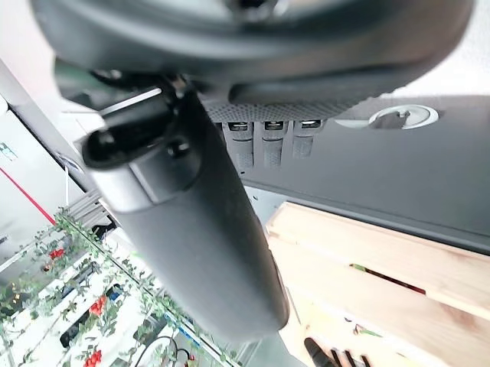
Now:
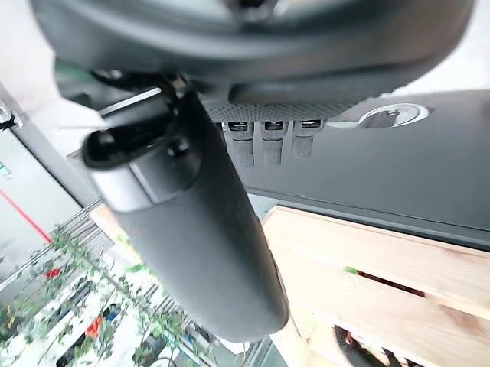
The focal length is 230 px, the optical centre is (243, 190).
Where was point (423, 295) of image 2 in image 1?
[425, 293]
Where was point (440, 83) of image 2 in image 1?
[453, 86]
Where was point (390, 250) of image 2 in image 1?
[395, 250]
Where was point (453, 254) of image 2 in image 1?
[454, 256]
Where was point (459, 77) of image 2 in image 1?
[472, 81]
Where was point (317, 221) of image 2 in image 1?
[326, 218]
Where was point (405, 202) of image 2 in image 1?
[412, 205]
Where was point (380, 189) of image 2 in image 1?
[389, 191]
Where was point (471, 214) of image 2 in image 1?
[474, 219]
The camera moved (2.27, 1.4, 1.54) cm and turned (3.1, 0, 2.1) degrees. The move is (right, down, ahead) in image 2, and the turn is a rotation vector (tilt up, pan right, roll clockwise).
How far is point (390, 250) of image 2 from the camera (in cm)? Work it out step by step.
In image 1: (395, 250)
Lens distortion: small
Corrected for the turn = (395, 250) rotated by (-3.1, 0, -2.1) degrees = (400, 258)
Disparity in x = 400 − 390 = 10 px
Pixels from centre = 400 − 243 = 157 px
Depth = (focal length × move right − pixels from centre × move ahead) ÷ disparity = (230 × 2.27 − 157 × 1.54) ÷ 10 = (522.1 − 241.78) ÷ 10 = 280.32 ÷ 10 = 28.0 cm
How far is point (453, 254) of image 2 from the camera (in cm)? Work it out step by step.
In image 1: (454, 256)
Lens distortion: small
Corrected for the turn = (454, 256) rotated by (-3.1, 0, -2.1) degrees = (460, 262)
Disparity in y = 262 − 254 = 8 px, too small to triangulate
Depth by eye ≈ 25.6 cm
